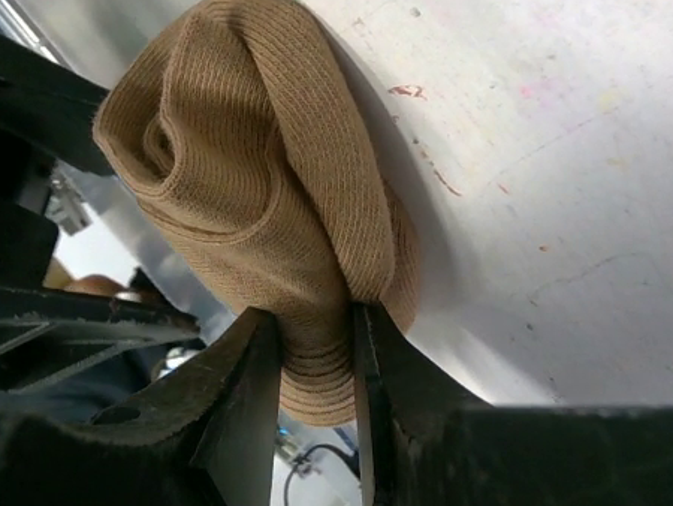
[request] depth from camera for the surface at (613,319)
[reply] 97 mm
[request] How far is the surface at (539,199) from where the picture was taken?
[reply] 91 mm
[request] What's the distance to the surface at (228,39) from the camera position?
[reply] 108 mm
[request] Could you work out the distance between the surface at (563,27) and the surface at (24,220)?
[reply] 189 mm
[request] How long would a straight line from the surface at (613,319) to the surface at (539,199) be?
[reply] 25 mm
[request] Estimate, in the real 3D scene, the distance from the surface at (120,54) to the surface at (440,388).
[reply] 185 mm
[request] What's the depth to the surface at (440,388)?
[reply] 85 mm
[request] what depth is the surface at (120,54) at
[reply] 214 mm
